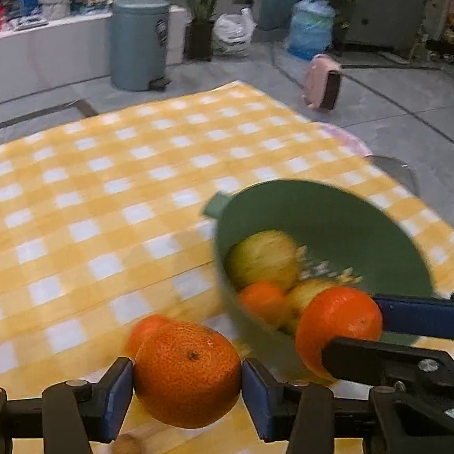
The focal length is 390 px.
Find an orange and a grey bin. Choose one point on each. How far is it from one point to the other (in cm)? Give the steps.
Orange: at (188, 382), depth ≈ 14.5 cm
Grey bin: at (141, 18), depth ≈ 132.1 cm
Offset in the image plane ≈ 108.8 cm
Depth offset = 132.1 − 14.5 = 117.6 cm
Straight-line distance = √(offset in the image plane² + depth offset²) = √(108.8² + 117.6²) = 160.2 cm
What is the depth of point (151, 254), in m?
0.392
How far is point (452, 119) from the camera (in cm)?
193.0
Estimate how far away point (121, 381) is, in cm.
13.2
